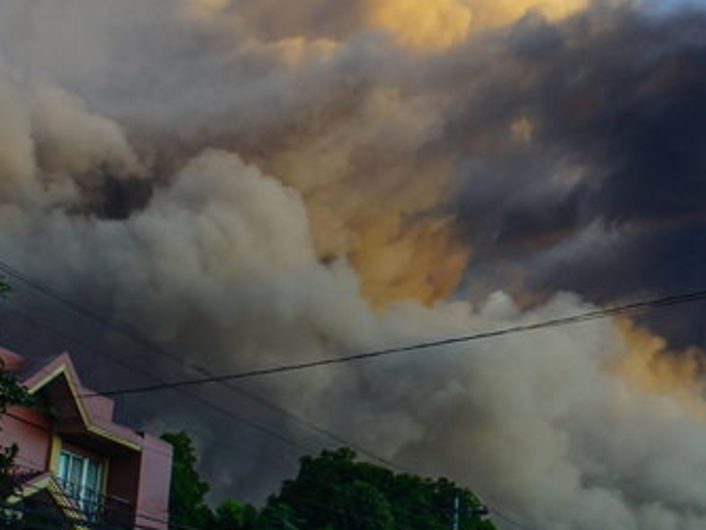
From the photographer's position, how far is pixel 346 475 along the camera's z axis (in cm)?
6503

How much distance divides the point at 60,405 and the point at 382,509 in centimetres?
2330

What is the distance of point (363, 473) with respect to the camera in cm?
6798

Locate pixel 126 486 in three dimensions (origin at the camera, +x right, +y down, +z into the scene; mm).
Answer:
(-7919, 7885, 41696)

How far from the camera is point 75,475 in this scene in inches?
1576

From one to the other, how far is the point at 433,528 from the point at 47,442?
3726cm

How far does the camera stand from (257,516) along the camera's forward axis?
53100mm

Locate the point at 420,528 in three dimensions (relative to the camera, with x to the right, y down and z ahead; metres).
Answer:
(4.29, 16.36, 70.06)

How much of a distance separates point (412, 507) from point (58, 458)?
36015 mm

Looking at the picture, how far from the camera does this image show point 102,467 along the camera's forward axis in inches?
1644

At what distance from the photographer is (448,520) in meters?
73.4

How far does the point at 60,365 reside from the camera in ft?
123

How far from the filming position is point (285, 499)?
206ft

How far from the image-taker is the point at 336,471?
6486 centimetres

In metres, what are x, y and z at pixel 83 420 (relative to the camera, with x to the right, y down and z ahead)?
(-8.67, 5.11, 38.62)
